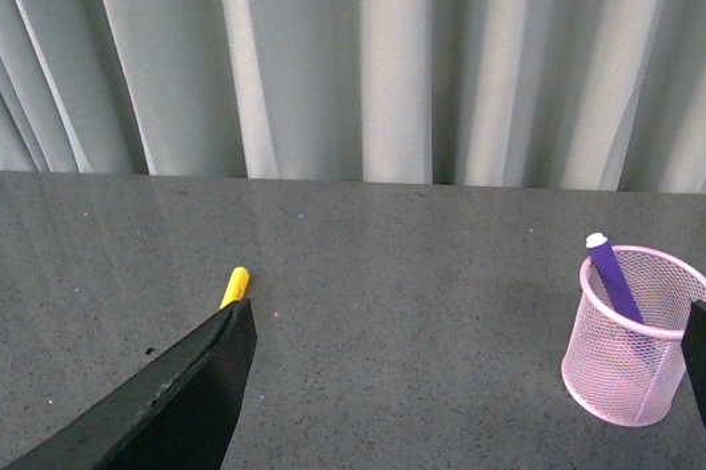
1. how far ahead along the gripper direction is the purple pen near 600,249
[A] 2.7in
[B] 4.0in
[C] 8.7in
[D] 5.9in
[C] 8.7in
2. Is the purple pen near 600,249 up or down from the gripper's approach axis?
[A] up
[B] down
[B] down
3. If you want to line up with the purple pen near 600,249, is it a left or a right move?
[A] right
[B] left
[A] right
